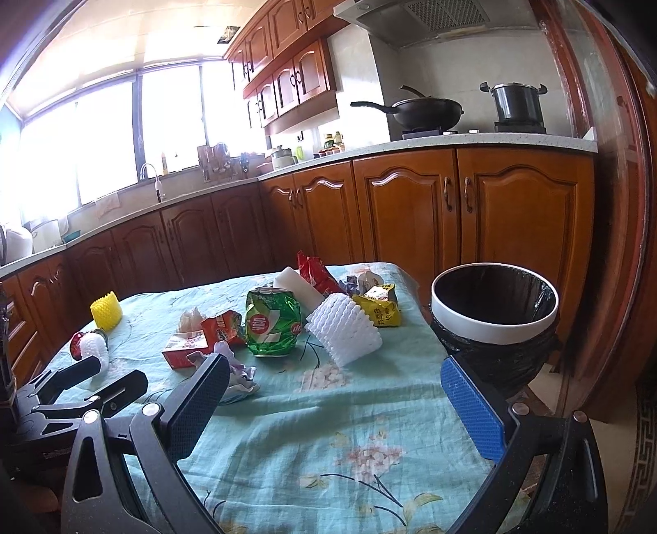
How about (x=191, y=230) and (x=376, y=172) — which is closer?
(x=376, y=172)

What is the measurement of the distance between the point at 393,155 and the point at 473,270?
0.610 metres

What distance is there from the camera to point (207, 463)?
6.20 inches

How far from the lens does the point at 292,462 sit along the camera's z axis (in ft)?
0.543

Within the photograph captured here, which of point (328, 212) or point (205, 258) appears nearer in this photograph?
point (328, 212)

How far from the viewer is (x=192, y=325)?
0.340 meters

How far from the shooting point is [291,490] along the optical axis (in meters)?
0.141

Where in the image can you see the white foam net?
(345, 328)

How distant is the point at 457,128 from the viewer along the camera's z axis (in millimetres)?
1037

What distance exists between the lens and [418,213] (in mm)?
852

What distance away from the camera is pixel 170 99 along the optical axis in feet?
4.702

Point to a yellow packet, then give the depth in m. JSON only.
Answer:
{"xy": [380, 308], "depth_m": 0.312}

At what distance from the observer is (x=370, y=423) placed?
0.192 meters

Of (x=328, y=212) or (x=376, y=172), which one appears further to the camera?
(x=328, y=212)

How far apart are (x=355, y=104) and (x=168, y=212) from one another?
4.057ft

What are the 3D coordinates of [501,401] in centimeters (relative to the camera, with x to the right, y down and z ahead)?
(5.7, 4.1, 6.5)

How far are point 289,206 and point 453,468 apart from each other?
58.48 inches

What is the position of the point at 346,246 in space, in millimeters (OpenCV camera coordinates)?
(59, -169, 1216)

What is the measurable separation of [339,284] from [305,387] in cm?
19.0

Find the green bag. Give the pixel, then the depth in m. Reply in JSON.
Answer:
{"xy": [273, 320], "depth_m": 0.306}
